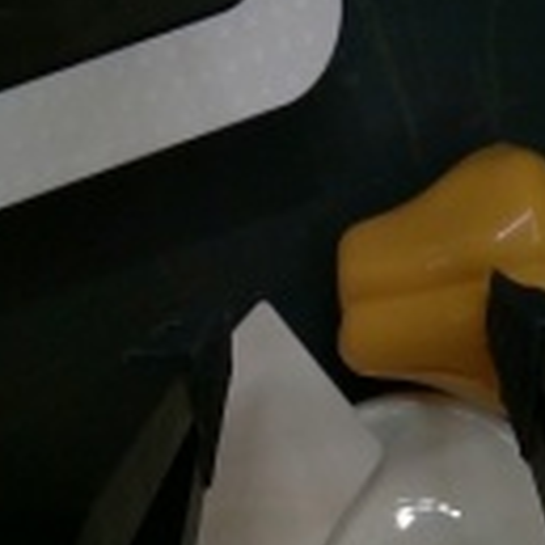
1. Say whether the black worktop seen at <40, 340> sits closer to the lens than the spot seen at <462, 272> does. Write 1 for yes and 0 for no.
0
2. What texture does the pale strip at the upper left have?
It has a faint pattern of small dots or bumps.
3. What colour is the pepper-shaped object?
Yellow-orange.
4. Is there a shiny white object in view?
Yes, a shiny white object is at the bottom of the photo.
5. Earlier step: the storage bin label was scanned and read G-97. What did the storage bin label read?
The storage bin label read G-97.
